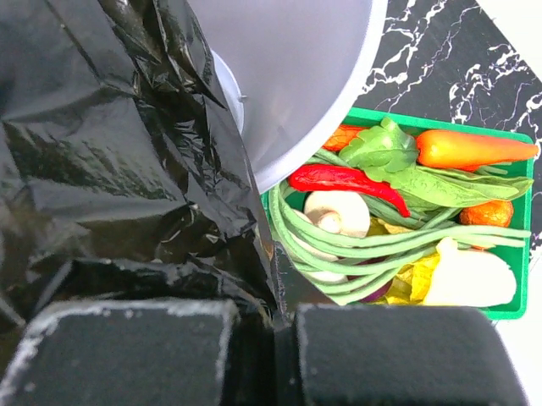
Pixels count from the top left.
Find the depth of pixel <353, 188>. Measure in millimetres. 371
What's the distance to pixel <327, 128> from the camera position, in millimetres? 144
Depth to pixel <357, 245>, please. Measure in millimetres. 346
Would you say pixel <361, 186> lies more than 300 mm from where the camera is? yep
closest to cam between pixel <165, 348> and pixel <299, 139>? pixel <165, 348>
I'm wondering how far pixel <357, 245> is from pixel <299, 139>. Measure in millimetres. 224
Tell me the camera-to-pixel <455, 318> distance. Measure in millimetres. 34
